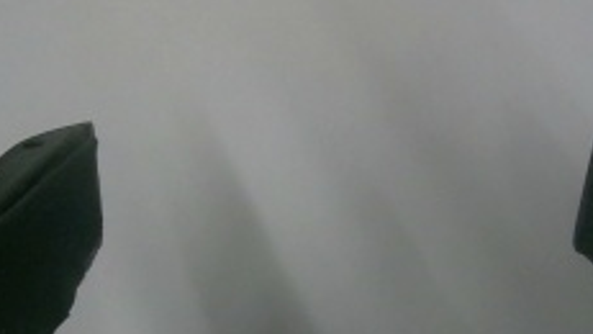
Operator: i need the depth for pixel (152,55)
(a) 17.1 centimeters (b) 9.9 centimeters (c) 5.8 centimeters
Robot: (a) 17.1 centimeters
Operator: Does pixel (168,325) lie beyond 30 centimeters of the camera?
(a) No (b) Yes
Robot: (a) No
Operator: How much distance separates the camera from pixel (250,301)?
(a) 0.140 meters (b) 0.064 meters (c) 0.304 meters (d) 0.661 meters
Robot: (a) 0.140 meters
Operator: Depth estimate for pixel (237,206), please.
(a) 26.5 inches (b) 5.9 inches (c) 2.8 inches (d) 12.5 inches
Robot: (b) 5.9 inches
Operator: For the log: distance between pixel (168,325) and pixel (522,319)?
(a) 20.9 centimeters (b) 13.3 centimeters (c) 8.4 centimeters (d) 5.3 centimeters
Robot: (c) 8.4 centimeters
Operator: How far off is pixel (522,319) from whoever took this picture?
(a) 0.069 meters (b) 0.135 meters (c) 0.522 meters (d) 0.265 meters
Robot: (b) 0.135 meters
